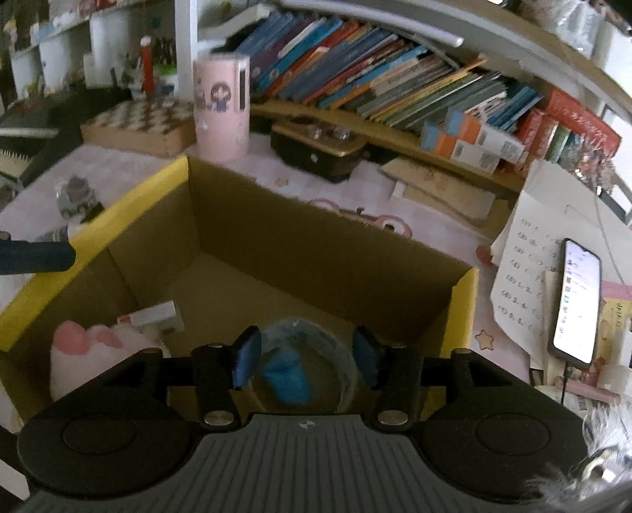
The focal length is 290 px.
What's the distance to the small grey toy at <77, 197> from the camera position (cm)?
31.4 cm.
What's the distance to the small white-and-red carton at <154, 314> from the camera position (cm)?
21.7 cm.
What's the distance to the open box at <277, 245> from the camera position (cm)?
23.6 cm.
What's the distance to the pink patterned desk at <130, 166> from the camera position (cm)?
41.1 cm.
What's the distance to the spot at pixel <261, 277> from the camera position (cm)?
28.2 cm.
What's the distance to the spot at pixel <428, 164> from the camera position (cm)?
46.8 cm.
